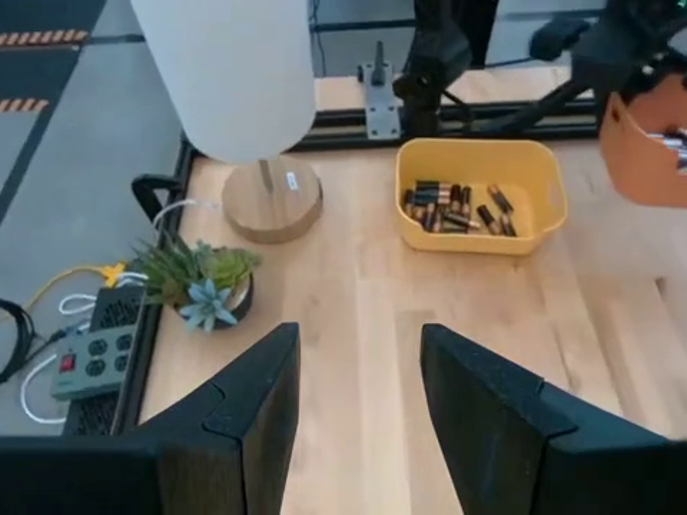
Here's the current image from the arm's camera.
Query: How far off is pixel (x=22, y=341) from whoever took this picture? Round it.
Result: 56 inches
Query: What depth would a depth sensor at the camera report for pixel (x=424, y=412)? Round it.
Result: 20 inches
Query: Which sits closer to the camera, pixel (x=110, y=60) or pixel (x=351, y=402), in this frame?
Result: pixel (x=351, y=402)
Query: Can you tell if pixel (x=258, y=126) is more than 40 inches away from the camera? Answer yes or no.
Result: no
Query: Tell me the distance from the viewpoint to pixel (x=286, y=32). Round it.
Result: 16 inches
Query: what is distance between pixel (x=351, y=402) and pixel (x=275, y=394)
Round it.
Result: 19 inches
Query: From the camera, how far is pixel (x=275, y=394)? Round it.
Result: 3 inches
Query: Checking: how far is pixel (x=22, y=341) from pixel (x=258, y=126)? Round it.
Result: 55 inches
